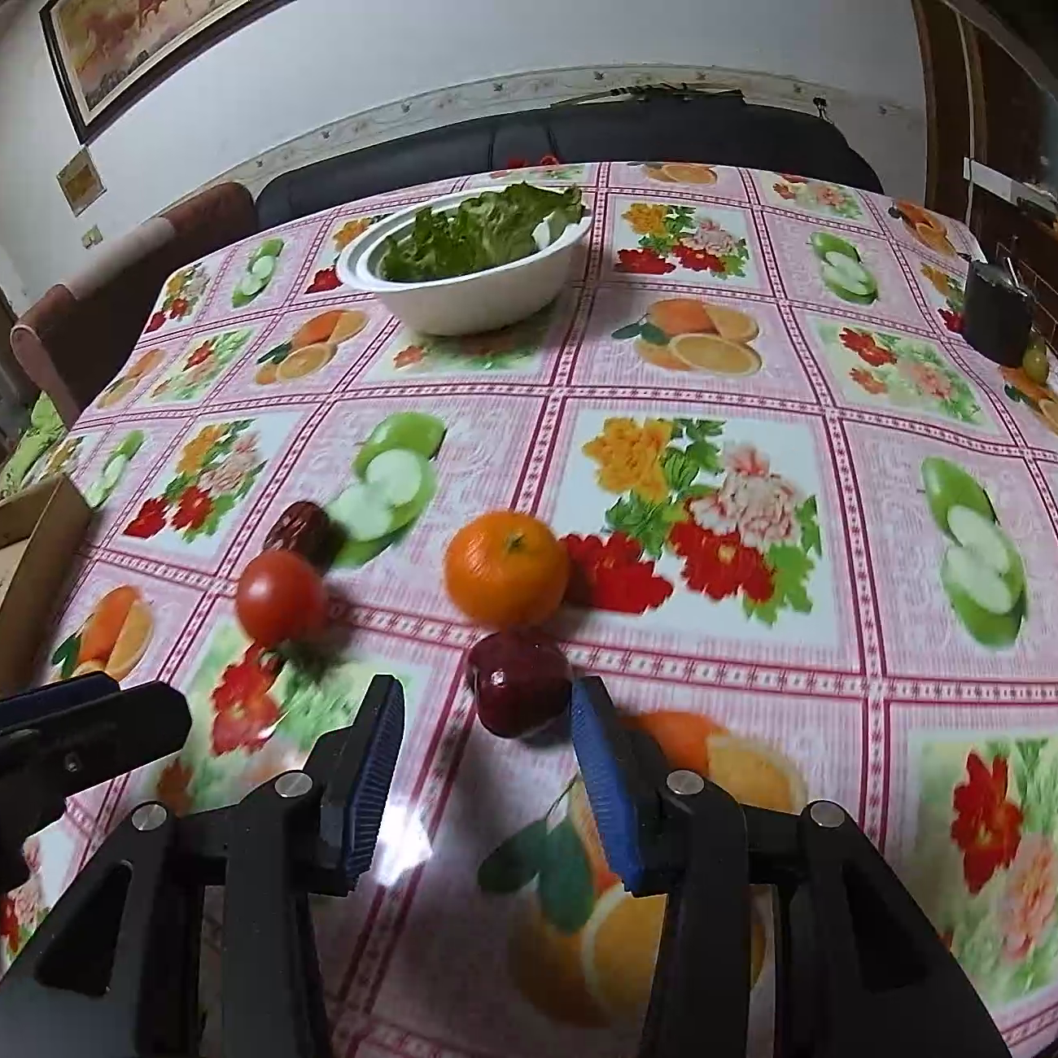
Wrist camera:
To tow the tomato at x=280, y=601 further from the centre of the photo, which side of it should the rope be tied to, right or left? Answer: left
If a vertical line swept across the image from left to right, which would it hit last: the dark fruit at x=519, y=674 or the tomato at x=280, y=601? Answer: the dark fruit
